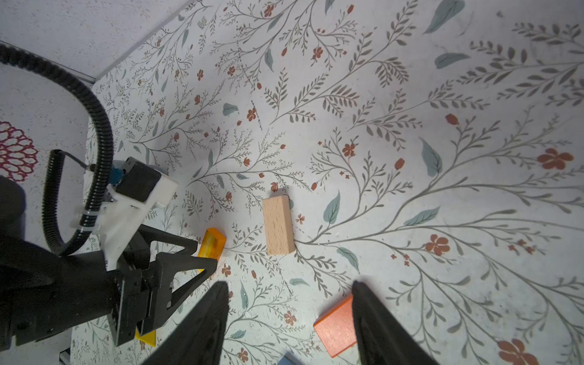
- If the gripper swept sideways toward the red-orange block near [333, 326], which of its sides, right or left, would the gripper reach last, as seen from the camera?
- Right
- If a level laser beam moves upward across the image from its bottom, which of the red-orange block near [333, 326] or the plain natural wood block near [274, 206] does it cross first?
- The red-orange block
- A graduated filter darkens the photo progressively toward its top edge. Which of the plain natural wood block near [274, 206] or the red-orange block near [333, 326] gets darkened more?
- The plain natural wood block
